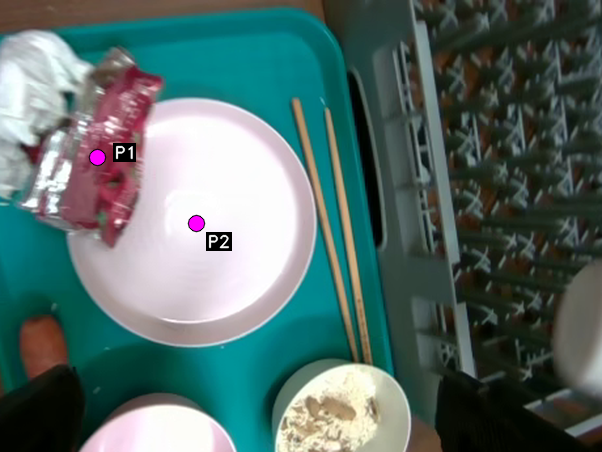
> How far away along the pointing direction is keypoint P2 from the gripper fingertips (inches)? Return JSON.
{"value_in": 9.3}
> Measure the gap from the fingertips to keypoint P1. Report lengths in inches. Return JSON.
{"value_in": 8.7}
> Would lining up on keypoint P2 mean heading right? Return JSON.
{"value": false}
